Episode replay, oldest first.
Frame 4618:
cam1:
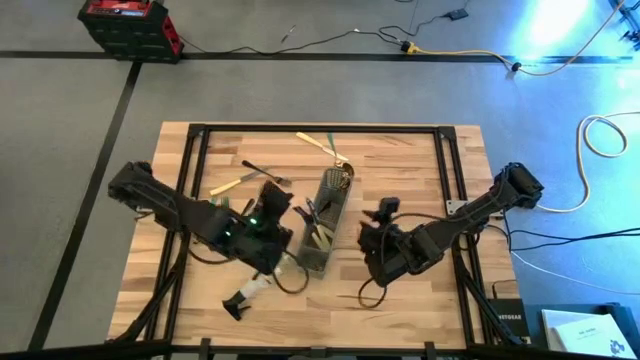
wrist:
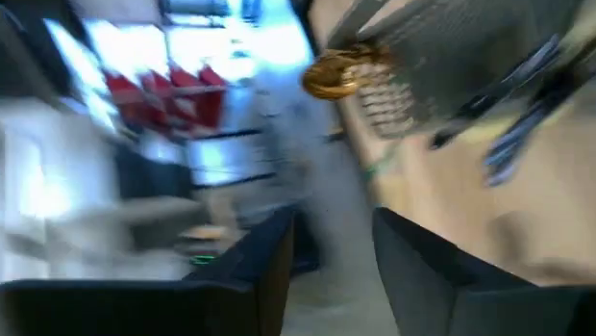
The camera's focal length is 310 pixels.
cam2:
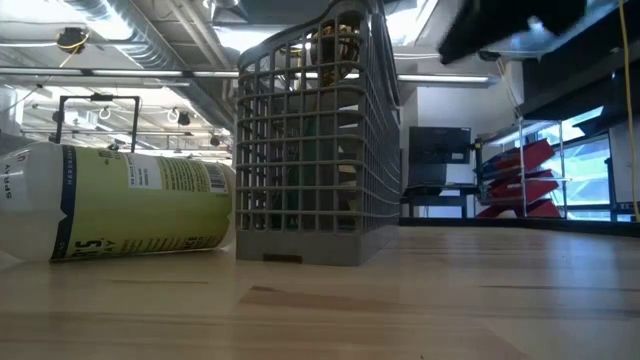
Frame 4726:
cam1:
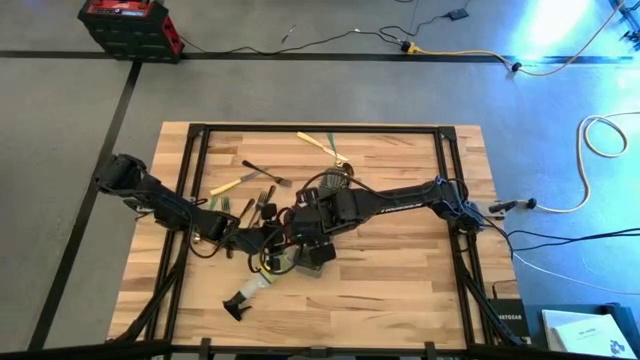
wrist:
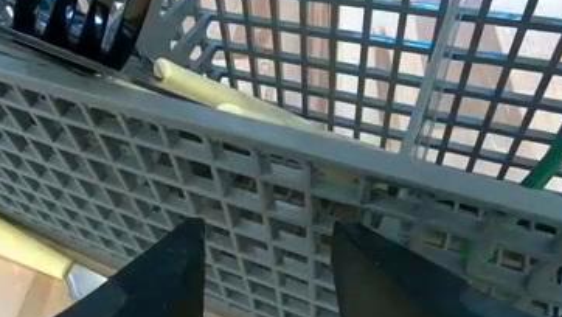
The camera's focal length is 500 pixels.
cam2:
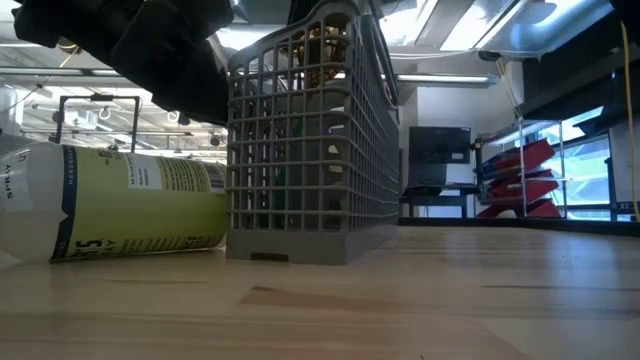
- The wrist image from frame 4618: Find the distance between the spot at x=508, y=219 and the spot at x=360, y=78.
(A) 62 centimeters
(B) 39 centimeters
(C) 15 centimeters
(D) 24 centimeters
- (D) 24 centimeters
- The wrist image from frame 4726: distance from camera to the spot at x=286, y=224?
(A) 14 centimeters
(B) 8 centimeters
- (A) 14 centimeters
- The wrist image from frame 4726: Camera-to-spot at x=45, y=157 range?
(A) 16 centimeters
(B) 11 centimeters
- (A) 16 centimeters
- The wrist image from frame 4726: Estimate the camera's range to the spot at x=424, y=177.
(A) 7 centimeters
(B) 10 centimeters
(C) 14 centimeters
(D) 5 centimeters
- (B) 10 centimeters
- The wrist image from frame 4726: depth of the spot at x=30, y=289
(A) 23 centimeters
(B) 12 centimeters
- (A) 23 centimeters
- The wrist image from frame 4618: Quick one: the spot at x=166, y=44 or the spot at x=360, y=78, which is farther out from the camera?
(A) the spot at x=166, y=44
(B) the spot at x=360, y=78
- (A) the spot at x=166, y=44
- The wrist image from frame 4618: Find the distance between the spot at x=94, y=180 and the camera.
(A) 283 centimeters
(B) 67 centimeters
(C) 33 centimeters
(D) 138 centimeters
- (A) 283 centimeters
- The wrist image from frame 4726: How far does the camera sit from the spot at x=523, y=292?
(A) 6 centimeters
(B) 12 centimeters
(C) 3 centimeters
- (B) 12 centimeters
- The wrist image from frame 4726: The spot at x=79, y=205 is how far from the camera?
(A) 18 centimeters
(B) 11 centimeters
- (A) 18 centimeters
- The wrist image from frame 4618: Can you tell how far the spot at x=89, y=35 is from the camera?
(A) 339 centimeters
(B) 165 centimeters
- (A) 339 centimeters
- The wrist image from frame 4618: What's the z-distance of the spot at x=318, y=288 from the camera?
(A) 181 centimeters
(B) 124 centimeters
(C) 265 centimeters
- (C) 265 centimeters
